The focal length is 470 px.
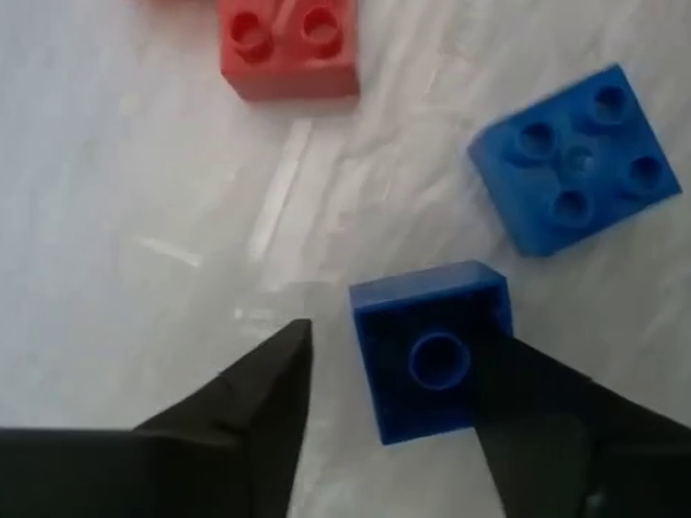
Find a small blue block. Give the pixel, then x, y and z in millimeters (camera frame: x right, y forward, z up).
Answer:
[431,350], at (18, 100, -20)

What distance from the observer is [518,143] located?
98mm

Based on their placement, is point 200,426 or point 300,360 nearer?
point 200,426

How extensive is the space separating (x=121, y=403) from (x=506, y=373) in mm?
108

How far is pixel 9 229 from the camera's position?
0.439 ft

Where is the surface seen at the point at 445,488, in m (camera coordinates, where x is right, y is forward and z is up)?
(0.027, 0.127, -0.063)

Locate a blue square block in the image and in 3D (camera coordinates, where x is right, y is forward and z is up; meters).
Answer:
(575, 156), at (0.049, 0.100, 0.022)

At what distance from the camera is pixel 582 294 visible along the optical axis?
0.408ft

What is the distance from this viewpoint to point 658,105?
12.3cm

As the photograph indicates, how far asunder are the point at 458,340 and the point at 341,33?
0.071 metres

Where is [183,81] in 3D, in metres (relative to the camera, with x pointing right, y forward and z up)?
(-0.046, 0.130, 0.050)

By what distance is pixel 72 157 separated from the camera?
0.132 metres

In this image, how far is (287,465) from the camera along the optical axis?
82 mm

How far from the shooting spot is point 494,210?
0.126m

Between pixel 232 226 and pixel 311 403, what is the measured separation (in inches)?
2.13

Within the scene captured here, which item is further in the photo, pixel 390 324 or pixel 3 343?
pixel 3 343

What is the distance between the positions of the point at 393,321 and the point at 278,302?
0.041m

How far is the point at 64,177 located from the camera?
0.133 m

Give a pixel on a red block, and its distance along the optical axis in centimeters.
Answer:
[291,48], 10.5 centimeters
